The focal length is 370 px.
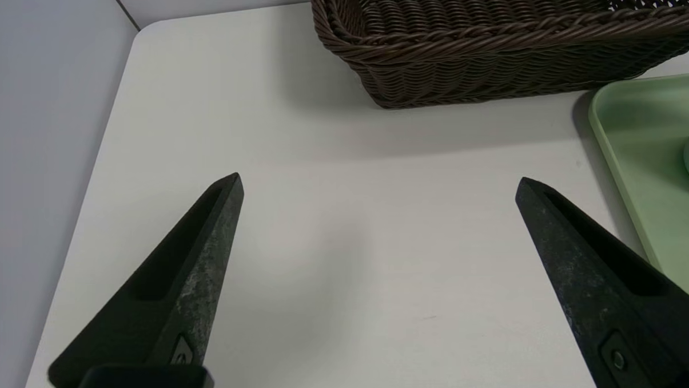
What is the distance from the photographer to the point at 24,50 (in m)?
0.281

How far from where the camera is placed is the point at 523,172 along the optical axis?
0.934ft

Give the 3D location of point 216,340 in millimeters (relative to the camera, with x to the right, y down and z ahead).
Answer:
(-88, 101, 254)

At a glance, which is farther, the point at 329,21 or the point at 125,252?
the point at 125,252

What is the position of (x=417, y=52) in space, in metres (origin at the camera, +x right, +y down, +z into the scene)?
(0.043, -0.084, 0.218)

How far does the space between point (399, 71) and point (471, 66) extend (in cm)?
5.1

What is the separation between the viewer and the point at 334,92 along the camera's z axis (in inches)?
13.47

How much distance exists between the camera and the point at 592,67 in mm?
272

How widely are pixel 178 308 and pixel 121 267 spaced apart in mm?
259

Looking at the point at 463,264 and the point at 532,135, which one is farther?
the point at 532,135

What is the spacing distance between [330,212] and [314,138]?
7.3cm

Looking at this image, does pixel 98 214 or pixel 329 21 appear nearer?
pixel 329 21

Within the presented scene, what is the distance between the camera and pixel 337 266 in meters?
0.268

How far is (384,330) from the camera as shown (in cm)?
24.5

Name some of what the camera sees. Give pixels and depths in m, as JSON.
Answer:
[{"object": "dark basket", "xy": [500, 47], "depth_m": 0.216}]

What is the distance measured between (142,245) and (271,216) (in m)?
0.106

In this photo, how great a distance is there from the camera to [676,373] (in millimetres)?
60

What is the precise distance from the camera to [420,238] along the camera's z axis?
0.886 ft
